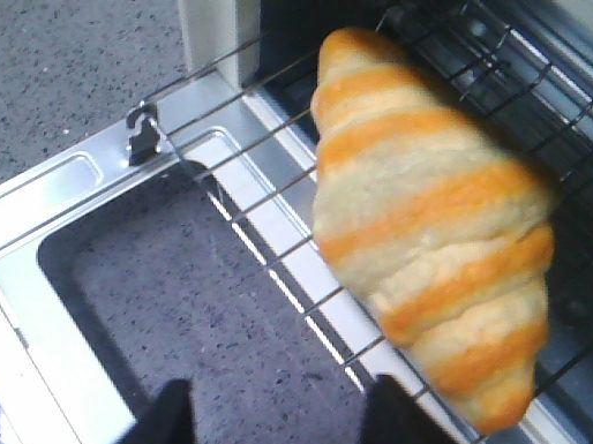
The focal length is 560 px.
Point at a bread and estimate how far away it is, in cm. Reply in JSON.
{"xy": [433, 231], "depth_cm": 16.7}
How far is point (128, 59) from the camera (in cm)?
33.3
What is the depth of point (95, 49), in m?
0.334
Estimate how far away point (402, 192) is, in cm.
17.7
